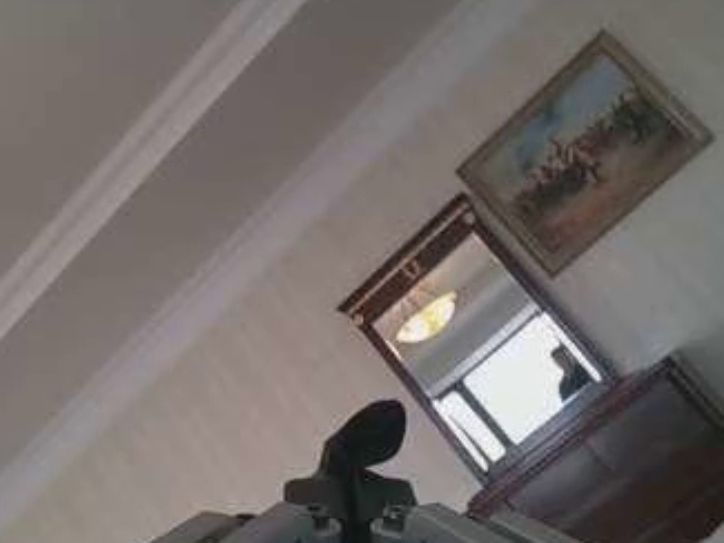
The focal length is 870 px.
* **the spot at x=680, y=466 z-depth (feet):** 9.5
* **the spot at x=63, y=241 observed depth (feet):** 10.6
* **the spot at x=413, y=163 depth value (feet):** 12.5
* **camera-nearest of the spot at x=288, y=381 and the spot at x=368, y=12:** spot at x=368, y=12
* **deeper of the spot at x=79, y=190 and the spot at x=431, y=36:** spot at x=431, y=36
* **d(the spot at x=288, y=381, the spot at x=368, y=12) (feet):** 5.5
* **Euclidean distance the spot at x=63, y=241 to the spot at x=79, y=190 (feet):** 0.8
